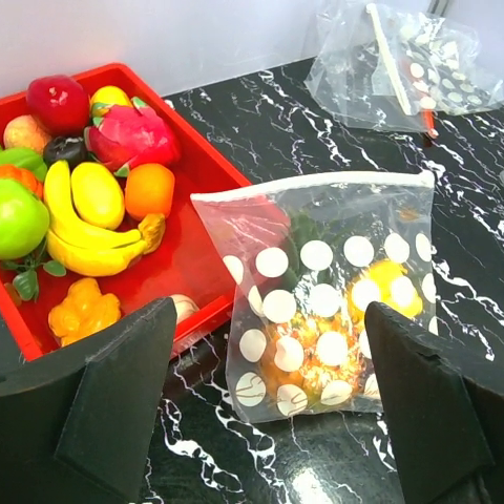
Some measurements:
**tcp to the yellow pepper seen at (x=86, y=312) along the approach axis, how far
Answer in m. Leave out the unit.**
0.151

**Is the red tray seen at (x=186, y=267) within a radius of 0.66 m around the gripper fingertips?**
yes

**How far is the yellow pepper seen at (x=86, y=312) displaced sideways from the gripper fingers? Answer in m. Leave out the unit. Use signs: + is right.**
-0.200

